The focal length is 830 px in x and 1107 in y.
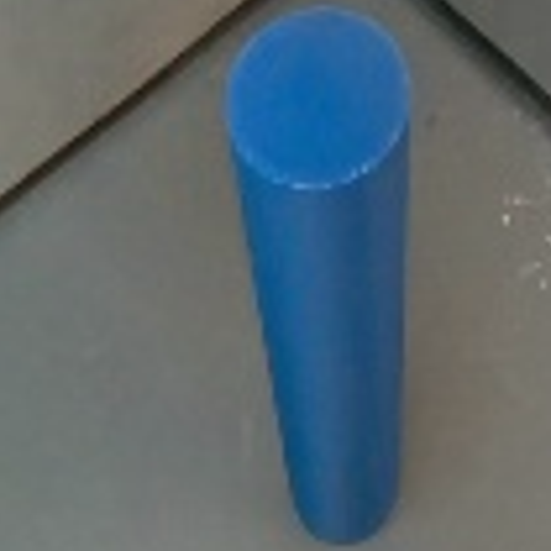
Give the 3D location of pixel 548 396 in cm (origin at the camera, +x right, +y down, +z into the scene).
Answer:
(10.3, 3.4, 30.2)

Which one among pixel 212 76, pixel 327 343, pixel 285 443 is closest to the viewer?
pixel 327 343

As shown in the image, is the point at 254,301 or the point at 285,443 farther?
the point at 254,301

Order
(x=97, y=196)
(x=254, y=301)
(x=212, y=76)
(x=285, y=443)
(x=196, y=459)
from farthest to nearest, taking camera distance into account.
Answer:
(x=212, y=76)
(x=97, y=196)
(x=254, y=301)
(x=196, y=459)
(x=285, y=443)

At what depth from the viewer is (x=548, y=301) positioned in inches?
12.58

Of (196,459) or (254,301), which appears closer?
(196,459)

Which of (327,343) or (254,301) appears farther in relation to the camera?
(254,301)

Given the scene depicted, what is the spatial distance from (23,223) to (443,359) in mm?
183

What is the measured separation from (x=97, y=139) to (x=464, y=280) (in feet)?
0.562

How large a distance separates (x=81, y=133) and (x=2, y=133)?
3.4cm

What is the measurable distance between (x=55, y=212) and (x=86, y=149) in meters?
0.028

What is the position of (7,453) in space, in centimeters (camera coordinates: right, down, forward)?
(-9.6, 4.8, 31.9)

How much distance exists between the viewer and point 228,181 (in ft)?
1.191

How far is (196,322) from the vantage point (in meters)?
0.334

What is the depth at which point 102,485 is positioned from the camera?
30.9 centimetres

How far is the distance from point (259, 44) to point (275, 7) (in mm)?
231

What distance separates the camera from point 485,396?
1.002 ft

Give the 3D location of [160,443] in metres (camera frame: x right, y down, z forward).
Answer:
(-0.041, 0.046, 0.314)

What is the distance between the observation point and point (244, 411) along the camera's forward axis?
0.315 meters

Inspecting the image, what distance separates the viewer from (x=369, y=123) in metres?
0.172

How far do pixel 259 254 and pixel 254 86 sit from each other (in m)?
0.029

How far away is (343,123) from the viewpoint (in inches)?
6.79

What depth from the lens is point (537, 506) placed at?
0.936 ft
